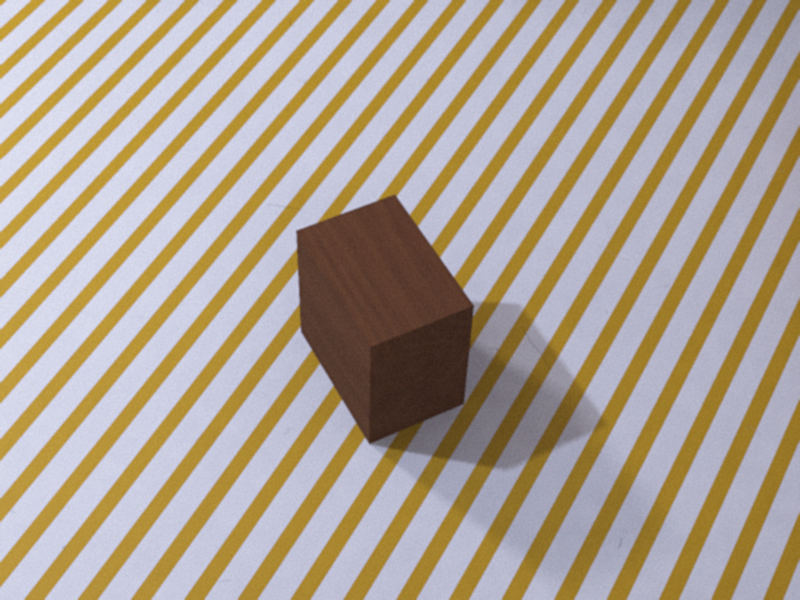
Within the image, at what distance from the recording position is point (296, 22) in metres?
0.491

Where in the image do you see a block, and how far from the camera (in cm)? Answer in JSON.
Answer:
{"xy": [383, 317], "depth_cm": 35.7}

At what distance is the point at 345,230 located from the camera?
375 millimetres

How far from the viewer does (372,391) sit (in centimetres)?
36.6

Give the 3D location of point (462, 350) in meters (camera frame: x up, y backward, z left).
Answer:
(-0.013, -0.373, -0.016)

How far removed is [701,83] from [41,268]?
0.719ft

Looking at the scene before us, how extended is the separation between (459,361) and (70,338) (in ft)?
0.363

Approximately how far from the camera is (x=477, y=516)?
14.61 inches

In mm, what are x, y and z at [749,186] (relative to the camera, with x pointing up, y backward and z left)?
(35, -447, -108)

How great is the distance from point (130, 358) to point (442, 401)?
0.286 feet

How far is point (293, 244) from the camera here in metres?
0.428

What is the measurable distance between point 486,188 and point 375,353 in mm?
106

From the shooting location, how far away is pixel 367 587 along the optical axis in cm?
35.8

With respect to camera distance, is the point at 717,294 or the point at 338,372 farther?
the point at 717,294

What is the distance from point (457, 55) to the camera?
0.482 metres

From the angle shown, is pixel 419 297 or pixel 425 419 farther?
pixel 425 419

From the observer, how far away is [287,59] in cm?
47.9

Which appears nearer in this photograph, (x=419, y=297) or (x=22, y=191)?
(x=419, y=297)
